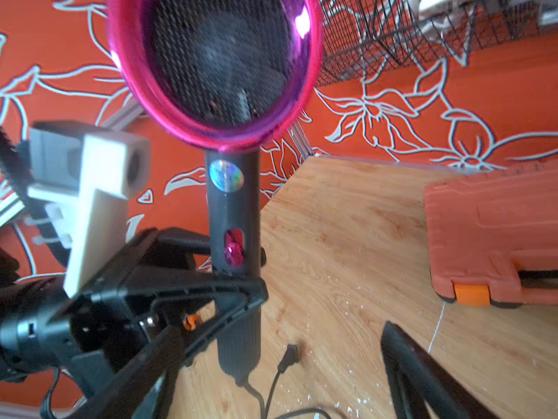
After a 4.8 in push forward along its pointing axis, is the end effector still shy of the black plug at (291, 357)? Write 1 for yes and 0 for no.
1
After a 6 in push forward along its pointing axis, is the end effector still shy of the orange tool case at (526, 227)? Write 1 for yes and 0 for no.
1
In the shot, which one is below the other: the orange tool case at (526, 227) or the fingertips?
The fingertips
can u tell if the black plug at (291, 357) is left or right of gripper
Right
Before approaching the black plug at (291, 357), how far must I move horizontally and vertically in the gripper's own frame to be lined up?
Right by 1 cm; down by 31 cm
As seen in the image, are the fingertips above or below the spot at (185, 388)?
Above
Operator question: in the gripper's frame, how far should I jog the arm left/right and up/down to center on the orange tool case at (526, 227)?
Right by 31 cm; down by 7 cm
